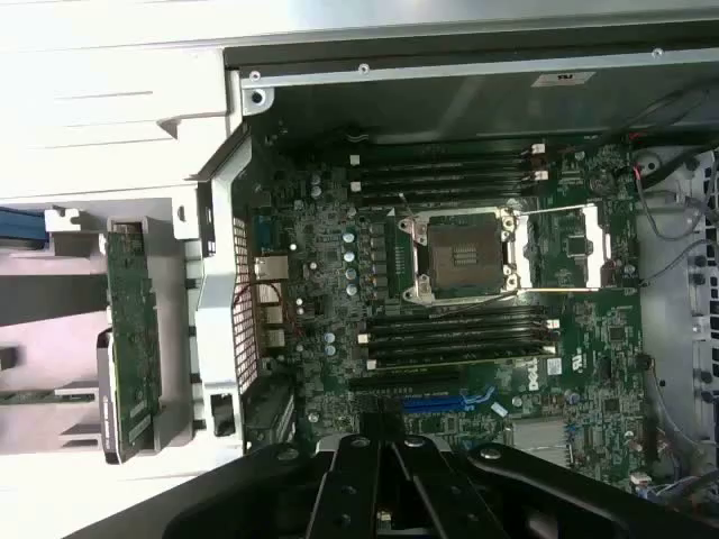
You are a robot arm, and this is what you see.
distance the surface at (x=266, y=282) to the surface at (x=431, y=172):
0.15 m.
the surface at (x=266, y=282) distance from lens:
0.32 m.
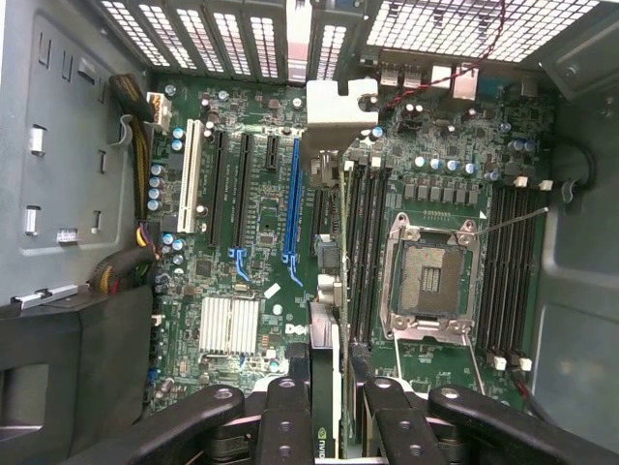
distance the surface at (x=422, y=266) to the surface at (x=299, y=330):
0.11 m.
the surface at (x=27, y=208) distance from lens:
0.18 m.
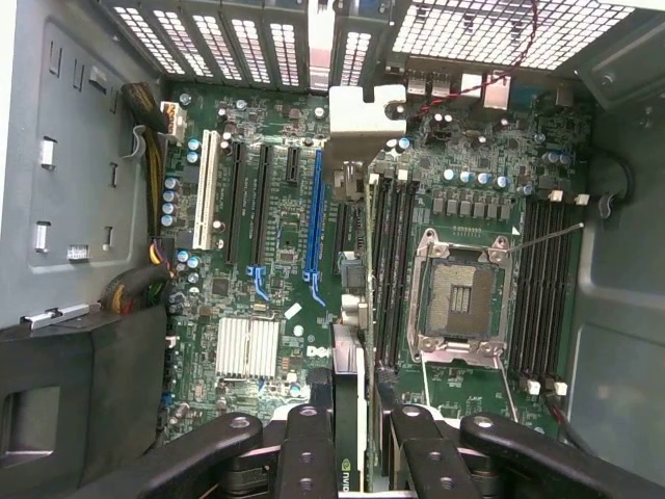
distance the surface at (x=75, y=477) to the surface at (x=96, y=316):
0.08 m.
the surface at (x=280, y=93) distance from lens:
0.31 m.
